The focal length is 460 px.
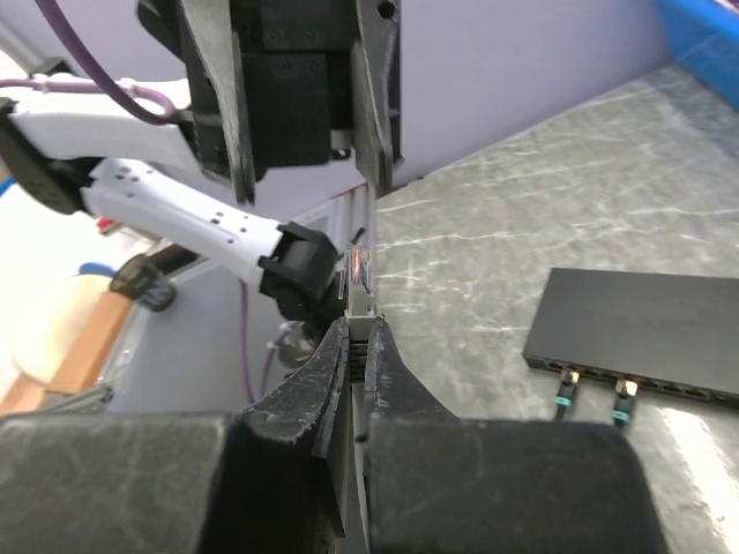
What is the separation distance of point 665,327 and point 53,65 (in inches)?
22.58

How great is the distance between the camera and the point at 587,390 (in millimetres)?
381

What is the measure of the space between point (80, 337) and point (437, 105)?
116.3 cm

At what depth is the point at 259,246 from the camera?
0.471 meters

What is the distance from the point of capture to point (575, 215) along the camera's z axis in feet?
1.667

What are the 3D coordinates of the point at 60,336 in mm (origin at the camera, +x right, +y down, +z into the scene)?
(-883, 172, 1251)

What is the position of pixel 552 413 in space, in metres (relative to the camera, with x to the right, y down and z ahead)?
(0.148, 0.118, 0.384)

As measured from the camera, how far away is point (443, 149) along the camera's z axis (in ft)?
2.385

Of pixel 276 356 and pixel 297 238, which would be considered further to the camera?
pixel 276 356

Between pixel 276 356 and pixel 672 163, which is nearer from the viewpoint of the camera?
pixel 672 163

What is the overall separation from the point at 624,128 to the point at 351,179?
413 millimetres

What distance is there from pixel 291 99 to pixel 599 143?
1.579 ft

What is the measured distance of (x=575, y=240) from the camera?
487 mm

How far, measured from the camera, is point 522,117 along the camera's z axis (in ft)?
2.242

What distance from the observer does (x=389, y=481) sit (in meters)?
0.031

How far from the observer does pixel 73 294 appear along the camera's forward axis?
4.341 ft
